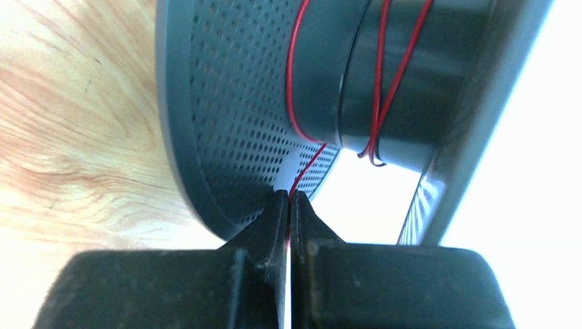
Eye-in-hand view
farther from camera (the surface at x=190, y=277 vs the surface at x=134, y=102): the surface at x=134, y=102
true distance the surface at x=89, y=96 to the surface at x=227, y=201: 6 centimetres
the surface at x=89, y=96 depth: 9 centimetres
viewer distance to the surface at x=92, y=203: 10 centimetres
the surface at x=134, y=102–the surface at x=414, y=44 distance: 10 centimetres
